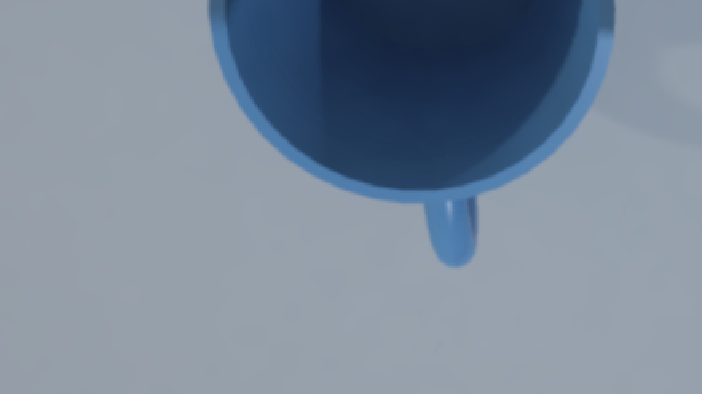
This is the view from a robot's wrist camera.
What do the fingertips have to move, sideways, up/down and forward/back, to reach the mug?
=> Left 1.6 cm, then up 0.2 cm, then forward 15.8 cm
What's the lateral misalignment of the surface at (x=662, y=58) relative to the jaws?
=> Right 5.9 cm
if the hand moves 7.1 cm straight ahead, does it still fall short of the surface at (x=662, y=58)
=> Yes
